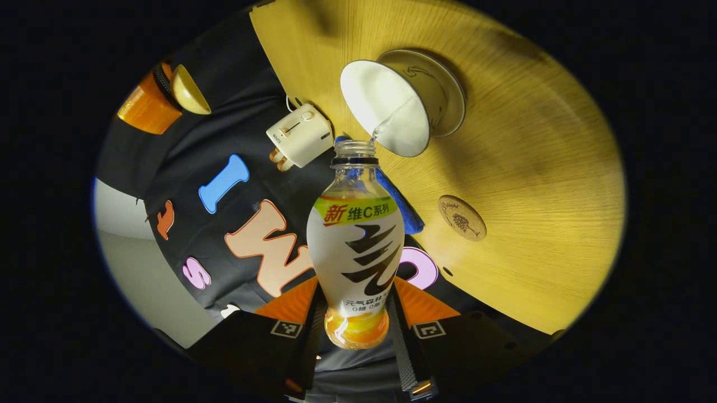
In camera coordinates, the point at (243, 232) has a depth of 0.62 meters.
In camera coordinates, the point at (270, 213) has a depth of 0.63 meters.
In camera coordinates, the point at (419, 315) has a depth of 0.07 meters.
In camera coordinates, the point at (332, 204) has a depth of 0.09 meters.
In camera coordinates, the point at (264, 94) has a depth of 0.65 meters.
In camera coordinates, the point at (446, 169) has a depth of 0.19 meters.
